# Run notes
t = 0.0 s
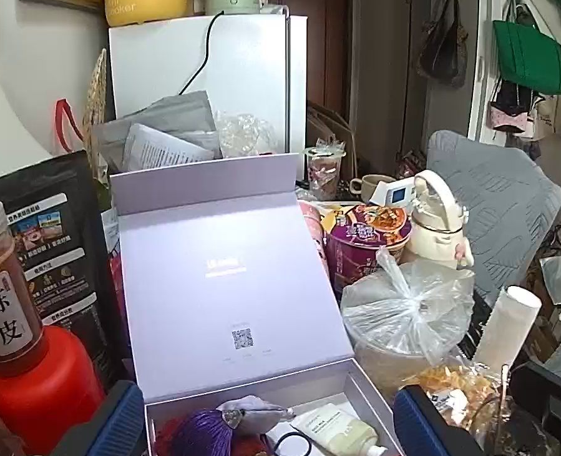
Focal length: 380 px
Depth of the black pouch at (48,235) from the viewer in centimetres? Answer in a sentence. The black pouch at (48,235) appears at a camera distance of 30.6 centimetres.
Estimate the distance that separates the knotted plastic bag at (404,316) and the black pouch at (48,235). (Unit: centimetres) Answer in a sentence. The Euclidean distance from the knotted plastic bag at (404,316) to the black pouch at (48,235) measures 36.2 centimetres.
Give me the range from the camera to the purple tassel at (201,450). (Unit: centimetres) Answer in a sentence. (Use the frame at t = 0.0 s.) The camera sees the purple tassel at (201,450) at a depth of 26.2 centimetres.
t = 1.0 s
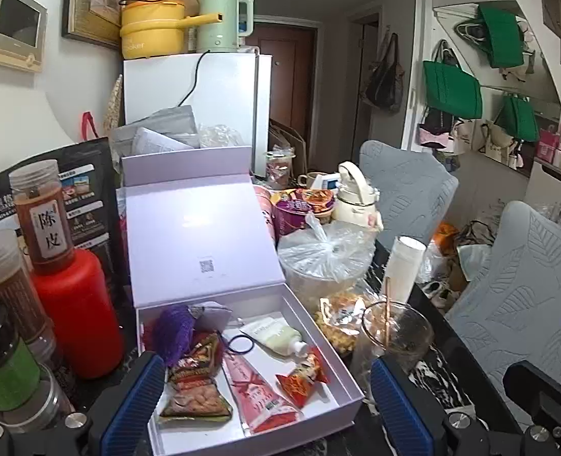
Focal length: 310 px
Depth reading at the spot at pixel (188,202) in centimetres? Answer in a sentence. The spot at pixel (188,202) sits 50.2 centimetres from the camera.
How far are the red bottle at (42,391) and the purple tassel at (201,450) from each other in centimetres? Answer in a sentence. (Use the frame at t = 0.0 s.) The actual distance between the red bottle at (42,391) and the purple tassel at (201,450) is close to 13.4 centimetres.
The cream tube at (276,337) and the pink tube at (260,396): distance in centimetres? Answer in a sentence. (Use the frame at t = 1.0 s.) The vector from the cream tube at (276,337) to the pink tube at (260,396) has a length of 9.5 centimetres.
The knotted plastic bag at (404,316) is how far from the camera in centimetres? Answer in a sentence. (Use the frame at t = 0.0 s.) The knotted plastic bag at (404,316) is at a depth of 38.1 centimetres.
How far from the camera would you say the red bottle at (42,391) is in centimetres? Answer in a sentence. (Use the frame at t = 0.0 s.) As far as I can tell, the red bottle at (42,391) is 21.6 centimetres from the camera.
